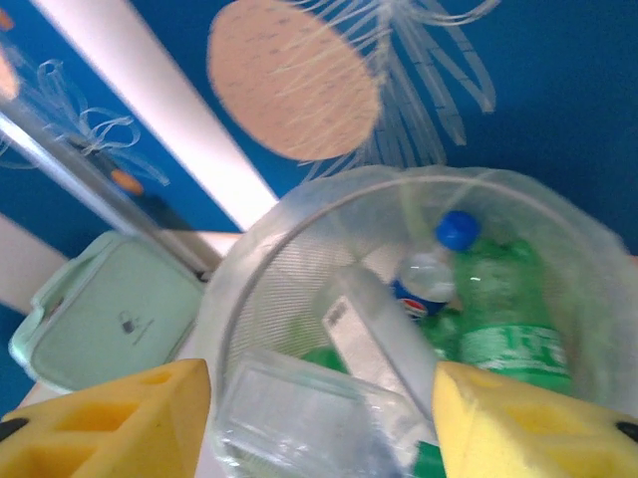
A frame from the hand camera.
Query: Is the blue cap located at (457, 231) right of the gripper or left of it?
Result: Right
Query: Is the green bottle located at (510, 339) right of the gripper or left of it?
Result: Right
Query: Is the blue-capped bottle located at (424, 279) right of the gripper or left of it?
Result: Right
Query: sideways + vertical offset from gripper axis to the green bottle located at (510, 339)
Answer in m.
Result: 0.119 metres right, 0.094 metres down
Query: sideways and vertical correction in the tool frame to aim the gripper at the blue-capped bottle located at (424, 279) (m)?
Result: 0.087 metres right, 0.108 metres down
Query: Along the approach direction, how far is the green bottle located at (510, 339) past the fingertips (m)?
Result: Approx. 0.122 metres
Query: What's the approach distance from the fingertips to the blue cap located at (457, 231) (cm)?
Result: Approx. 20.6 centimetres
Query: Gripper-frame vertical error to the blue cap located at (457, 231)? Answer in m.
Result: 0.059 metres down
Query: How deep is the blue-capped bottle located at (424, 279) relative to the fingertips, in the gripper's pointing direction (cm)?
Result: Approx. 21.3 centimetres
